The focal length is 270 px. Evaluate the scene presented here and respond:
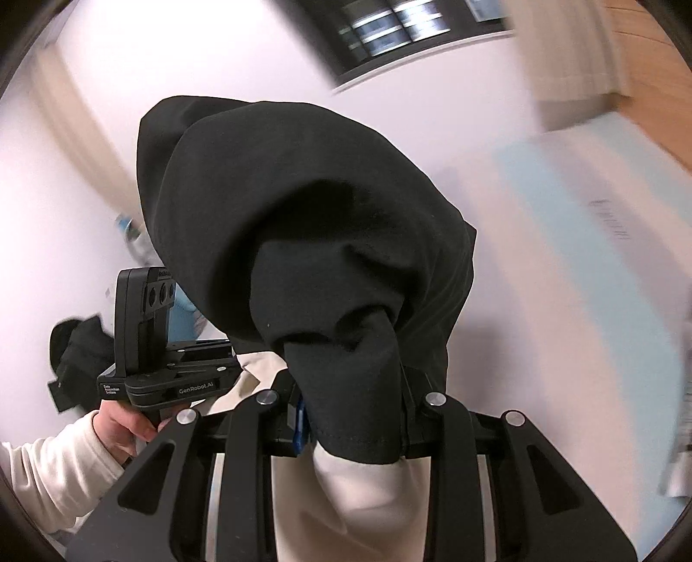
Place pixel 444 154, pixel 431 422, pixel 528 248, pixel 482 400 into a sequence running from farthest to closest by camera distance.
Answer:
pixel 444 154, pixel 528 248, pixel 482 400, pixel 431 422

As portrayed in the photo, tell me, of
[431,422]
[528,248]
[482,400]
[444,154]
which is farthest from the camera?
[444,154]

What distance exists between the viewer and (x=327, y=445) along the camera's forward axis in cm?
7.7

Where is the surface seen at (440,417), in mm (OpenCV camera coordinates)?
(27, 41, 72)

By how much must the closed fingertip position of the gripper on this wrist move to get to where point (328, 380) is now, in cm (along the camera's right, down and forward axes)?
(-0.9, -0.7, -5.1)

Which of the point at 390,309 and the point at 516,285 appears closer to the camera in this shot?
the point at 390,309

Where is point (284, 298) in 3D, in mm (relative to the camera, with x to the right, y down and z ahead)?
(-21, 5, 82)

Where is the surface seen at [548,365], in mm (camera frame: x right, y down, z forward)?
(273, 115, 289)

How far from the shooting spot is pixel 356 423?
0.075 metres

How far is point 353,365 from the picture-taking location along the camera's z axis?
0.252 feet

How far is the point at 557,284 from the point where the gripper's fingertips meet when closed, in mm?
402

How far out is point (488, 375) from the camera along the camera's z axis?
331 millimetres

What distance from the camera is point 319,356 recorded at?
81 mm

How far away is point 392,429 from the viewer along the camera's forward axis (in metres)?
0.074

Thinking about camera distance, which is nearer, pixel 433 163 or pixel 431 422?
pixel 431 422

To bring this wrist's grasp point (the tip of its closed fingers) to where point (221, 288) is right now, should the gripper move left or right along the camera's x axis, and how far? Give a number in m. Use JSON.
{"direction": "left", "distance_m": 0.050}

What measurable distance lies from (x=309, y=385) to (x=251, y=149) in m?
0.080

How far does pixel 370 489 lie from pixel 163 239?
127 millimetres

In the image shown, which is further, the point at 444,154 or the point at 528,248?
the point at 444,154

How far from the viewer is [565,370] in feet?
0.884

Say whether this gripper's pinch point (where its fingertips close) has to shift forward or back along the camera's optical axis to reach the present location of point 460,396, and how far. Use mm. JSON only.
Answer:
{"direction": "forward", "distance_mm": 206}

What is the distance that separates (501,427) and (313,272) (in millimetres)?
78

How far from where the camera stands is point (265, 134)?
78mm

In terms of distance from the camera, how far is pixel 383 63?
23.13 inches

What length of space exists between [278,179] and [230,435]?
0.077 meters

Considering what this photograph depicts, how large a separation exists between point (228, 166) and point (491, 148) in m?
0.823

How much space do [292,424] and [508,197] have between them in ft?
2.017
